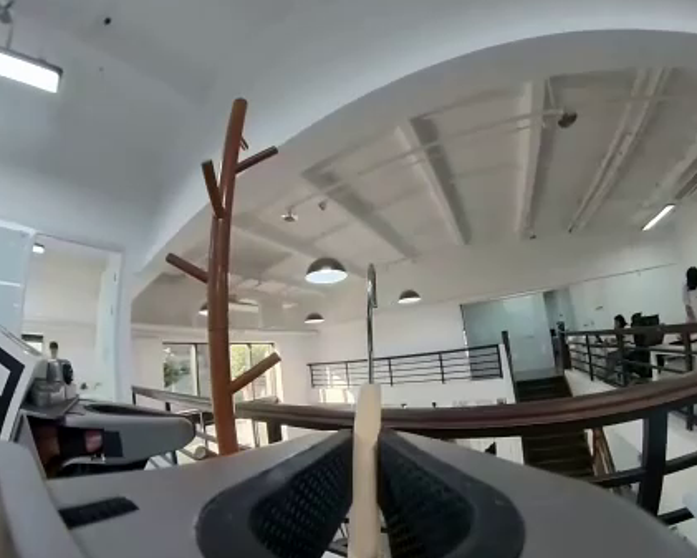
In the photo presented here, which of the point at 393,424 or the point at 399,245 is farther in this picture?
the point at 399,245

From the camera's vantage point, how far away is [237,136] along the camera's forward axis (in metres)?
0.465

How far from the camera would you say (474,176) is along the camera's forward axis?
349.7cm

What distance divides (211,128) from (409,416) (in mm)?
2474

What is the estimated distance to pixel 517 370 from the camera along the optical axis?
4623mm

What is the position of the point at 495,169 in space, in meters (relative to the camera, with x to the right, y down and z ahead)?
(2.171, -1.700, 3.289)

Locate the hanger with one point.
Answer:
(361, 517)

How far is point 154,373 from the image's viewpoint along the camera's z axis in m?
4.235

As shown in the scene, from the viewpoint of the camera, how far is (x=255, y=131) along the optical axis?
4.420ft

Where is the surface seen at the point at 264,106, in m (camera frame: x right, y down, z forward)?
(-0.530, -1.074, 1.390)

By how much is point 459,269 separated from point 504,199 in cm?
193.5

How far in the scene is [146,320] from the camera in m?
4.306

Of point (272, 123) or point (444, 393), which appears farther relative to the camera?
point (444, 393)

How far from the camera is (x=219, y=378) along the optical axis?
33.4cm

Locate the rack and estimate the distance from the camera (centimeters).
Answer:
[224,302], 37.1 centimeters

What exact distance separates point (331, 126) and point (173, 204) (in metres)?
1.728

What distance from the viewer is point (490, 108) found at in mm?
2367

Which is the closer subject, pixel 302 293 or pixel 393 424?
pixel 393 424

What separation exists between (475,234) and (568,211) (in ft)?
6.454
